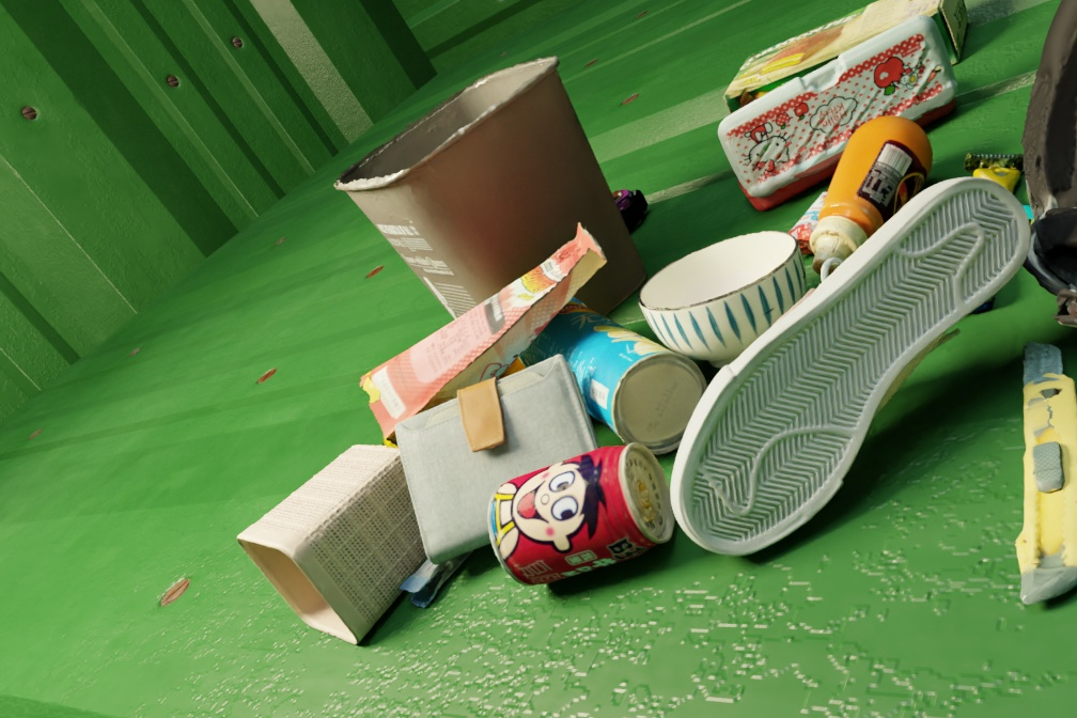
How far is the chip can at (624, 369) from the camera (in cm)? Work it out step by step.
Opposite edges: (532, 342), (688, 423)
Actual span across the view: about 13.0 cm
Span in pixels = sqrt((688 - 532)^2 + (423 - 342)^2) = 176 px
Focal length: about 980 px
Depth = focal length * actual span / span in pixels = 980 * 13.0 / 176 = 72.4 cm
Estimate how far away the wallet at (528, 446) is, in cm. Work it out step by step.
Opposite edges: (411, 501), (592, 424)
Actual span across the view: about 13.1 cm
Span in pixels = sqrt((592 - 411)^2 + (501 - 424)^2) = 197 px
Depth = focal length * actual span / span in pixels = 980 * 13.1 / 197 = 65.2 cm
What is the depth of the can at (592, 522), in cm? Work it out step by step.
Opposite edges: (490, 543), (669, 488)
Actual span across the view: about 11.0 cm
Span in pixels = sqrt((669 - 490)^2 + (543 - 488)^2) = 187 px
Depth = focal length * actual span / span in pixels = 980 * 11.0 / 187 = 57.6 cm
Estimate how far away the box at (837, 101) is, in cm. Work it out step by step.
Opposite edges: (733, 169), (949, 52)
Actual span across the view: about 21.9 cm
Span in pixels = sqrt((949 - 733)^2 + (169 - 52)^2) = 246 px
Depth = focal length * actual span / span in pixels = 980 * 21.9 / 246 = 87.2 cm
